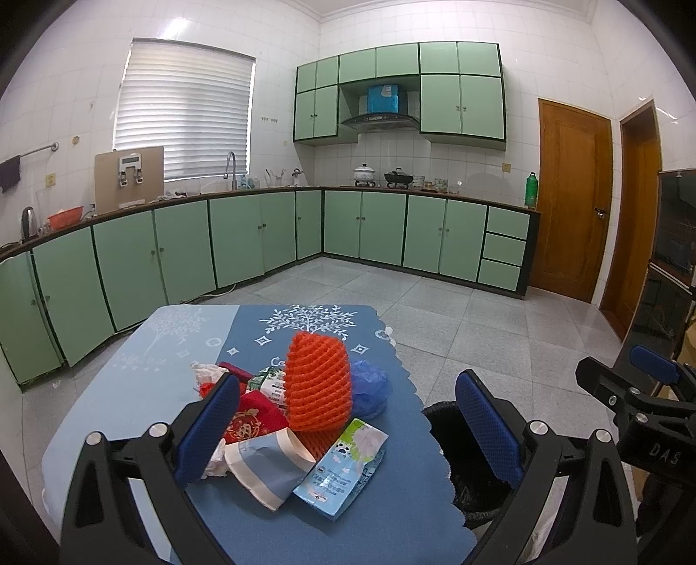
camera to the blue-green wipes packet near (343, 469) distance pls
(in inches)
~9 in

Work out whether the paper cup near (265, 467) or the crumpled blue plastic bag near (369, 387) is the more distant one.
the crumpled blue plastic bag

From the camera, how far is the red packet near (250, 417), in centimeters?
~25 cm

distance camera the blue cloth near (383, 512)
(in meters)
~0.21 m

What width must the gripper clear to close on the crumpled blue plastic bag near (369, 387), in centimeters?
~5 cm

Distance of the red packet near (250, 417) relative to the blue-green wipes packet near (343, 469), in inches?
~4 in

